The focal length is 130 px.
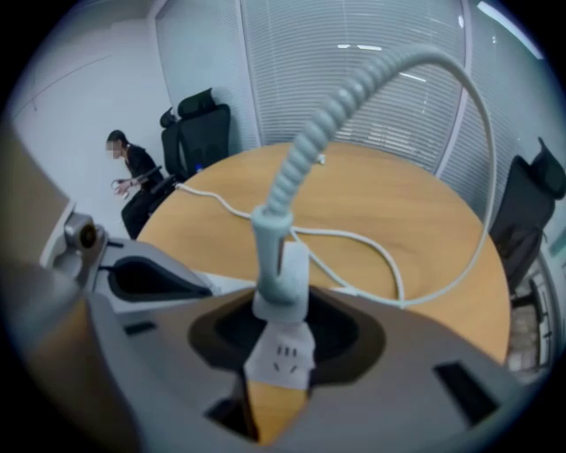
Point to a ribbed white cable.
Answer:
[354, 93]

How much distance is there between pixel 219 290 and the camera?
12.4 centimetres

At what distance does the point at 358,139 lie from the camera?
550 mm

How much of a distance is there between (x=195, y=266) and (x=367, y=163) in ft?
1.865

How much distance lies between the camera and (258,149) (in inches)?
23.64

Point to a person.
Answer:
(133, 168)

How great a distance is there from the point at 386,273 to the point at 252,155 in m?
0.591

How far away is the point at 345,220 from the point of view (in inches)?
8.78

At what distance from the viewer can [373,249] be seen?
6.72 inches

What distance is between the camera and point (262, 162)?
0.448 metres

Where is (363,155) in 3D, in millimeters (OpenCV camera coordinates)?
(322, -283, 476)

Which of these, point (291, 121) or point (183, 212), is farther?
point (291, 121)

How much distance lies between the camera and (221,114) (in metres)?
0.694

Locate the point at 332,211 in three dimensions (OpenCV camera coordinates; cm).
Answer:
(8.7, -2.3, 24.3)

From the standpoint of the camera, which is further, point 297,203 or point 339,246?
point 297,203

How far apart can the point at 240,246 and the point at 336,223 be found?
0.527ft

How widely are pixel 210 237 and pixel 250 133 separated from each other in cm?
90.0

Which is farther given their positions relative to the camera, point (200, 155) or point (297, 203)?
point (200, 155)

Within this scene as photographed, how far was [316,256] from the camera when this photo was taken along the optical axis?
174mm
